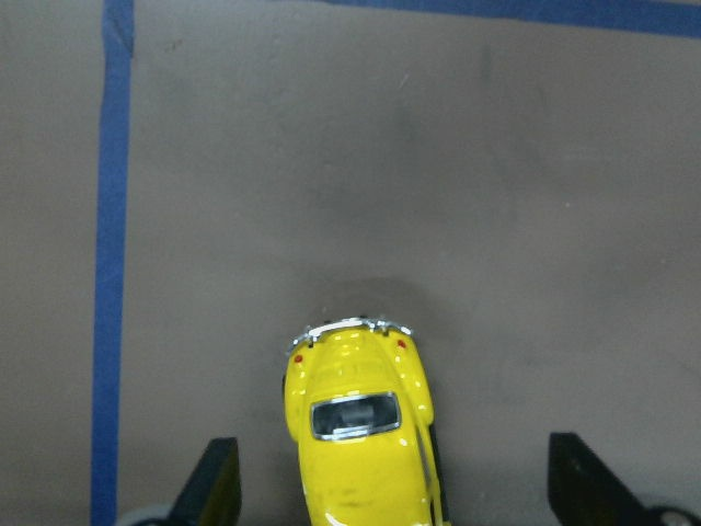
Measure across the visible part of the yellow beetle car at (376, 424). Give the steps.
Real size ≈ 4.4 cm
Edge pixels: (291, 437), (432, 417)
Size in the image = √((432 − 291)² + (437 − 417)²) = 142 px
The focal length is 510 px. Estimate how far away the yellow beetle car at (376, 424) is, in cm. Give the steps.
Depth = focal length × real size / size in the image = 510 × 4.4 / 142 = 15.8 cm
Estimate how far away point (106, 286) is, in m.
0.179
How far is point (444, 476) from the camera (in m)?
0.182
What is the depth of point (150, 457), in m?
0.186
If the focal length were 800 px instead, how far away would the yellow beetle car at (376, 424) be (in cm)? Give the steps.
Depth = focal length × real size / size in the image = 800 × 4.4 / 142 = 24.8 cm
